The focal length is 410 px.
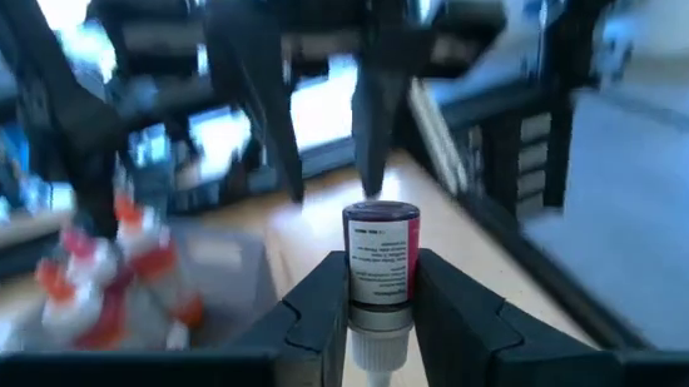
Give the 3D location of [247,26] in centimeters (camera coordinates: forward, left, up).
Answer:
(16.8, 4.0, 6.9)

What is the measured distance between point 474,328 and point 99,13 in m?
0.178

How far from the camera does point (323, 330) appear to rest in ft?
0.210

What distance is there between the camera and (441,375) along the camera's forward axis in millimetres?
84

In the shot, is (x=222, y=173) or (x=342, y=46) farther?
(x=222, y=173)

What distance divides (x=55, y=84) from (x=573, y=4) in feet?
1.792

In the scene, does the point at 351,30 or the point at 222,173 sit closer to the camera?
the point at 351,30

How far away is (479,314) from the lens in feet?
0.229

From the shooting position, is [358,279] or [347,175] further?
[347,175]

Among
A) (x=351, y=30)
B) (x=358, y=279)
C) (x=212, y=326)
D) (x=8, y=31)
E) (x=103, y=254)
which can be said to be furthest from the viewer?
(x=8, y=31)

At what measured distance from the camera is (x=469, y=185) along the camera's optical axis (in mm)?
428

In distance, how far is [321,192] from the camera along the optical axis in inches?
19.17

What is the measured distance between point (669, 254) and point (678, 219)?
0.507ft

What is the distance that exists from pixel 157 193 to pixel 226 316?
0.818 ft

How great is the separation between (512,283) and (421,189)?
158mm

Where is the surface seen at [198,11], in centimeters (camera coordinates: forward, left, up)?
(17.1, 6.1, 7.7)

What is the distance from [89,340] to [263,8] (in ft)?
0.651

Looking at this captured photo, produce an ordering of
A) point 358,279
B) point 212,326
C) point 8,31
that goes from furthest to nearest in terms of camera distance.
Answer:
point 8,31, point 212,326, point 358,279

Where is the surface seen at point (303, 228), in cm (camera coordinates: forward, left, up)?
(43.3, 4.3, -3.8)

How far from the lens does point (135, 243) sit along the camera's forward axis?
0.850ft

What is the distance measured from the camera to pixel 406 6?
19.3 cm

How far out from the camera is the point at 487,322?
66mm

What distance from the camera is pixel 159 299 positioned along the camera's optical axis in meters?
0.271
